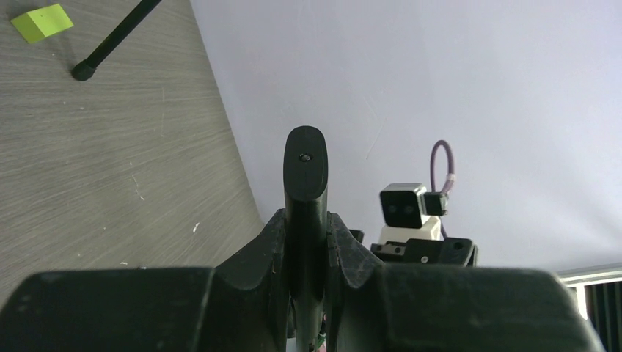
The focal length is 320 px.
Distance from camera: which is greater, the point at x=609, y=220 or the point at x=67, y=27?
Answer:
The point at x=609, y=220
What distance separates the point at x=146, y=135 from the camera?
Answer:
48.6 centimeters
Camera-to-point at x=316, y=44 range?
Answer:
74.5 centimeters
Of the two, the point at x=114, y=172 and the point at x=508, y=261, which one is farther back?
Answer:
The point at x=508, y=261
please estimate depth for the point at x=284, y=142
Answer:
81.4 centimeters
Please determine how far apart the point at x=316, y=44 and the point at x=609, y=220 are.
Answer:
83.3 centimeters
